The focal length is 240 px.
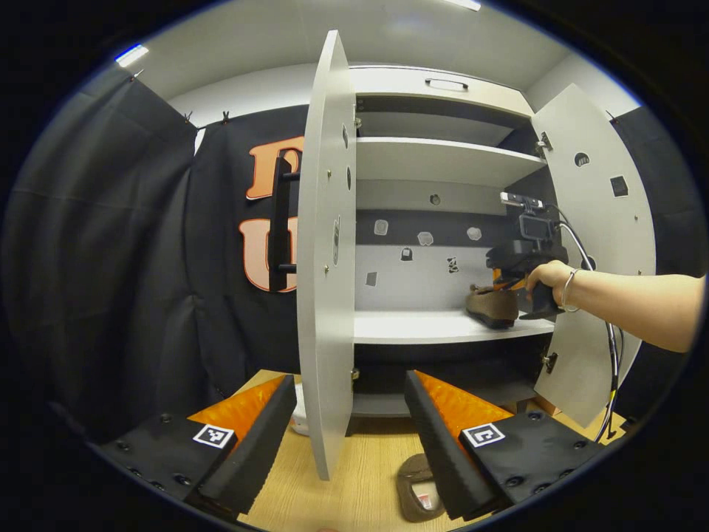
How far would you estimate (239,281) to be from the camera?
0.950m

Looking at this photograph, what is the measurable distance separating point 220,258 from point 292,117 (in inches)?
33.63

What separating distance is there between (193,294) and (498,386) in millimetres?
1140

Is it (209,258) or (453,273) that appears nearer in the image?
(453,273)

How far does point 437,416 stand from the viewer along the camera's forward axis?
0.281ft

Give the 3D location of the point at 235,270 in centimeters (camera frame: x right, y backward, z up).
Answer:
(-52.3, -95.0, -1.9)

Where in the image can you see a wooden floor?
(351, 473)

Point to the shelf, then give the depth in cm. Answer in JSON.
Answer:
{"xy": [410, 325], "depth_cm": 51.0}

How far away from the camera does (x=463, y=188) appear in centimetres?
68.9

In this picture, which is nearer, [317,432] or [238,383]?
[317,432]

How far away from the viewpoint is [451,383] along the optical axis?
509mm

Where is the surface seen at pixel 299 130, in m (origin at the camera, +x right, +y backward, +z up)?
(-0.255, -0.922, 0.727)

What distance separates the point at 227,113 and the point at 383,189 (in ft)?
3.710

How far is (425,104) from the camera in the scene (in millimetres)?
470

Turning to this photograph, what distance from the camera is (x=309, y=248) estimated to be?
0.558 feet

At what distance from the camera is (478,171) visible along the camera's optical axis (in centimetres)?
56.5

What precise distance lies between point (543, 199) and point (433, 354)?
2.017 ft

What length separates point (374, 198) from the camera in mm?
722

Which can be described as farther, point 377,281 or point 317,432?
point 377,281
